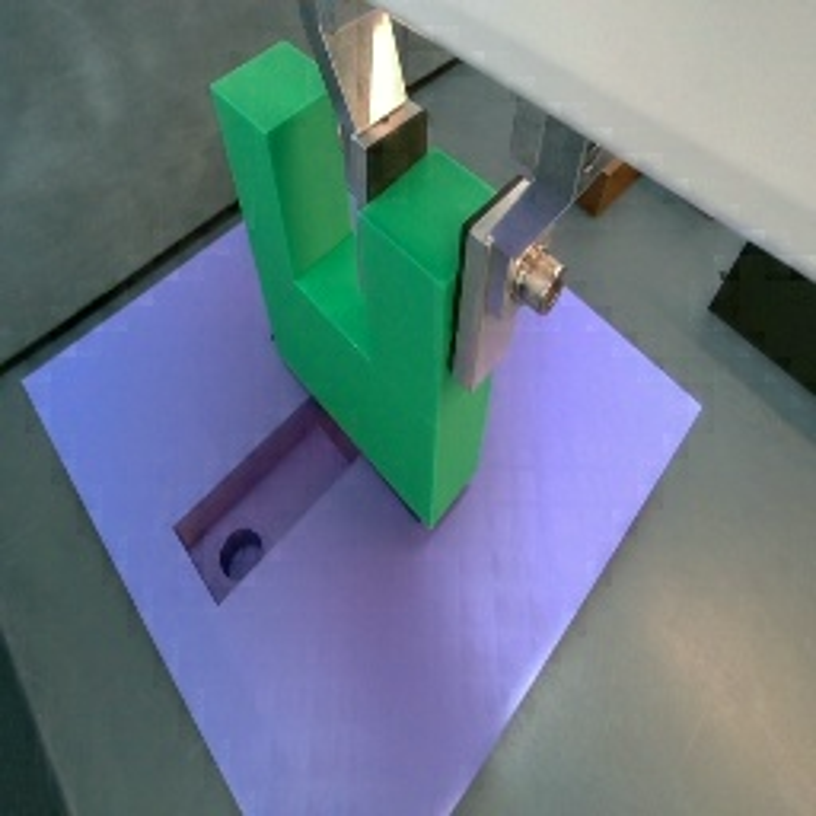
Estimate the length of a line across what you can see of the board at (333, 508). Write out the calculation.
Actual size ≈ 24.3 cm
Opposite edges: (71, 346), (556, 646)
Apparent size = √((556 - 71)² + (646 - 346)²) = 570 px
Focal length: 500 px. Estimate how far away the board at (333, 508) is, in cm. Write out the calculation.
Depth = focal length · actual size / apparent size = 500 · 24.3 / 570 = 21.3 cm
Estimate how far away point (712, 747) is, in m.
0.22
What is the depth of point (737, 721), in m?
0.23
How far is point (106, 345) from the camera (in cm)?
24.3
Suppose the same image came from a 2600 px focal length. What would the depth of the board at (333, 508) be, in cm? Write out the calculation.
Depth = focal length · actual size / apparent size = 2600 · 24.3 / 570 = 110.8 cm
